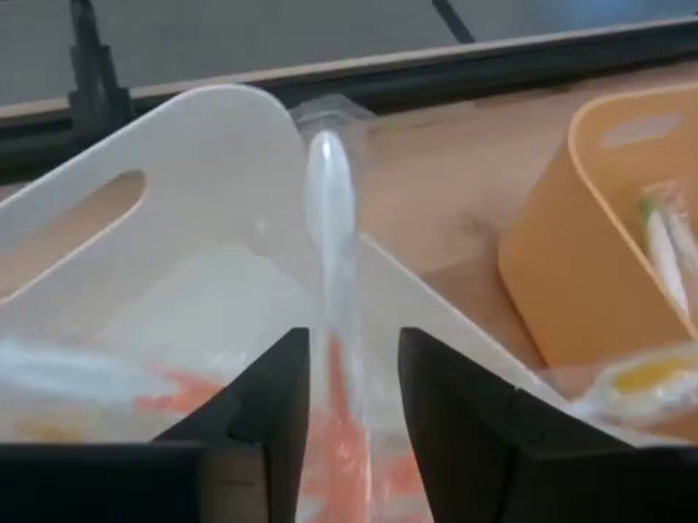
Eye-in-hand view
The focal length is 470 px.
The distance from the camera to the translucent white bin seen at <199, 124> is 6 inches.
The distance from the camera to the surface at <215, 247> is 8 inches.
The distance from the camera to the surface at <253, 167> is 6 inches.
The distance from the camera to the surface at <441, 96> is 11 inches.
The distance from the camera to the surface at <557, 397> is 5 inches.
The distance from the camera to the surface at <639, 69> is 13 inches.
